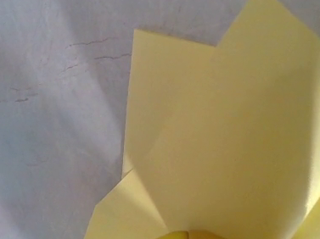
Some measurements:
Out of point (x=136, y=193) and the creased thin yellow paper sheet at (x=256, y=141), closest to the camera is the creased thin yellow paper sheet at (x=256, y=141).
The distance between the lens and point (x=119, y=110) is 102mm.
The picture puts point (x=124, y=14) at a depth of 93mm.
Seen from the camera, point (x=180, y=61) lies at a depth of 83mm.
Between the creased thin yellow paper sheet at (x=256, y=141) and point (x=258, y=64), the distance is 17mm.
Point (x=124, y=14) lies at a distance from point (x=270, y=101) of about 48mm.
Measured point to point, point (x=136, y=193) and point (x=180, y=61) are 43mm apart.
Point (x=258, y=64) appears at a camera distance of 70mm.
